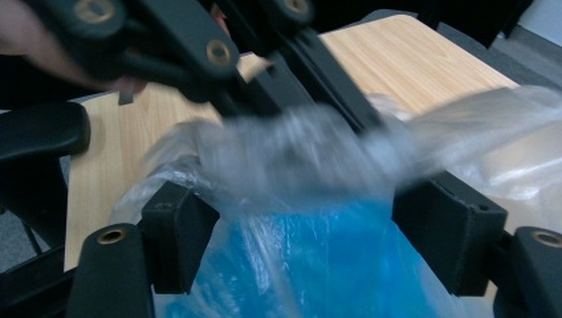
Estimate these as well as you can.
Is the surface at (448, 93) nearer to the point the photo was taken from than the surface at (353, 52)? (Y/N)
Y.
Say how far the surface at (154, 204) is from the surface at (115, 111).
Around 40.7 centimeters.
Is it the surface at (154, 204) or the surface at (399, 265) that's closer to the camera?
The surface at (154, 204).
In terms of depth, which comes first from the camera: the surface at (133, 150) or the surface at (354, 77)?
The surface at (133, 150).
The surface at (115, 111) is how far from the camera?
Around 41.8 centimeters.
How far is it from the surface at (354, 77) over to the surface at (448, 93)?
Around 13.3 centimeters.
